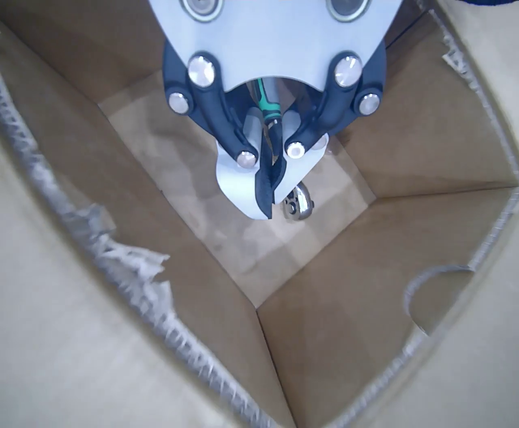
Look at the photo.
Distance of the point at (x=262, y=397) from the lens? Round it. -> 9 cm
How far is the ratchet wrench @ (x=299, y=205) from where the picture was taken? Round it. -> 21 cm
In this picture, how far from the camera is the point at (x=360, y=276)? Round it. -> 16 cm
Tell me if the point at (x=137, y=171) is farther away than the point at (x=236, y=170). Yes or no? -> yes
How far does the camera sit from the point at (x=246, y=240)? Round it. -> 23 cm
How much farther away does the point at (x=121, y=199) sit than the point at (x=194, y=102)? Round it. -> 5 cm
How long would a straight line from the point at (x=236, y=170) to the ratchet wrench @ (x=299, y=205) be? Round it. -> 13 cm
